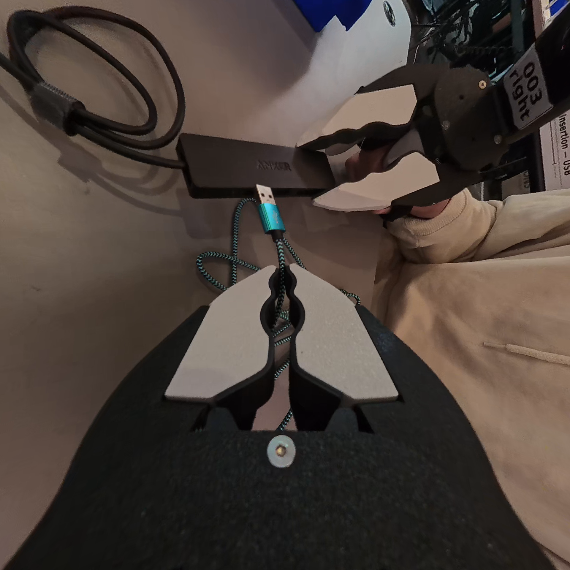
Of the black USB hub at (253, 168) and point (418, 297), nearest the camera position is the black USB hub at (253, 168).
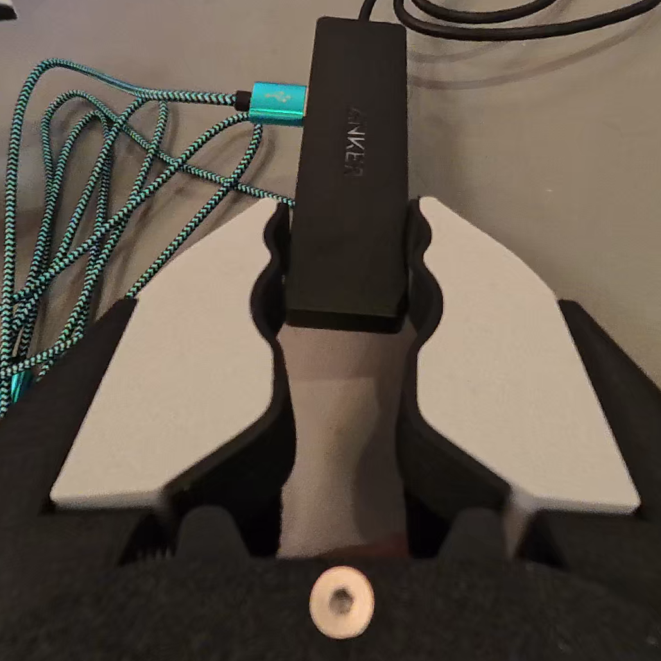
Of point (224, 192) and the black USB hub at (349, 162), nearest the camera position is the black USB hub at (349, 162).
